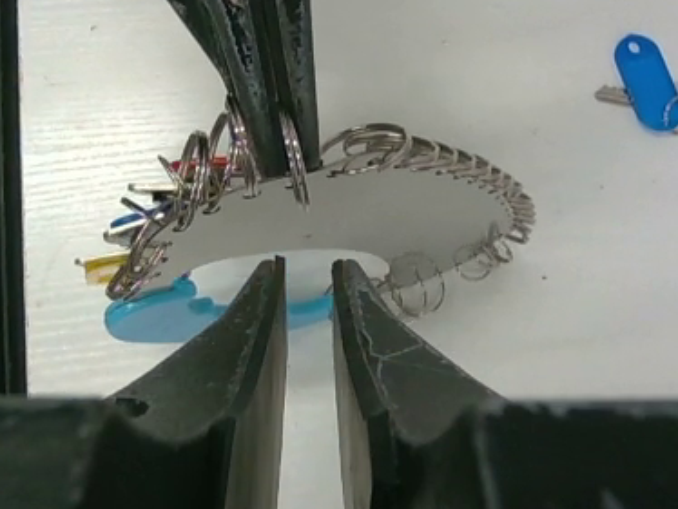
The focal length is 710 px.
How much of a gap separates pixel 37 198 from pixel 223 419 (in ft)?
0.839

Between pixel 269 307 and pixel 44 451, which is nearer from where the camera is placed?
pixel 44 451

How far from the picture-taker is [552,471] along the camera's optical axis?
0.034 meters

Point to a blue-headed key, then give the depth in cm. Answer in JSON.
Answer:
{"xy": [651, 89], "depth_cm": 32.1}

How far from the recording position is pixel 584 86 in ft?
1.062

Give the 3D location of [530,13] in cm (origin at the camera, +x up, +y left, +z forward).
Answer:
(11.3, -9.0, 32.5)

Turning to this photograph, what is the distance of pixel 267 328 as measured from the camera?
10.5 cm

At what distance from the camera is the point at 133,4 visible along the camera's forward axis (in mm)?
308

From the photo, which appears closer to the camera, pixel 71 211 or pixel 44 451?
pixel 44 451

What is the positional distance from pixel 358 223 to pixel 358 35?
6.24 inches

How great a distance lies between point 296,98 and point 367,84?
0.595 ft

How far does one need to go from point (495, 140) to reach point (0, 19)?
227mm

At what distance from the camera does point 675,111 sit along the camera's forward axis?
321mm

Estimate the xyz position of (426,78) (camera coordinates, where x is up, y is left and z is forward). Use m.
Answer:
(0.080, -0.040, 0.317)

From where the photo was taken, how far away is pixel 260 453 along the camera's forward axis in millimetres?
87

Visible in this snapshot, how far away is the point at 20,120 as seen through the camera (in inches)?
11.72

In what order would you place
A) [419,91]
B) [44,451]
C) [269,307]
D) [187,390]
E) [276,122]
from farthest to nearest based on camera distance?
[419,91], [276,122], [269,307], [187,390], [44,451]

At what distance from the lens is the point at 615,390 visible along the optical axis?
308 mm
